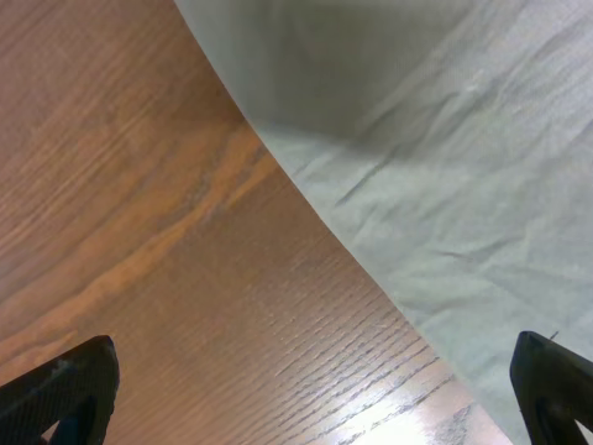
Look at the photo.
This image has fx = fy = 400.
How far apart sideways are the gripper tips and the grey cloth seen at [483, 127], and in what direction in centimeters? right by 8.9
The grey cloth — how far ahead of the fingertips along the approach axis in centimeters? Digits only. 14.0
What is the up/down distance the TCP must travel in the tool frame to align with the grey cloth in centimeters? up by 2.9
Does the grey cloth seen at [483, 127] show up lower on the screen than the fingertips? no
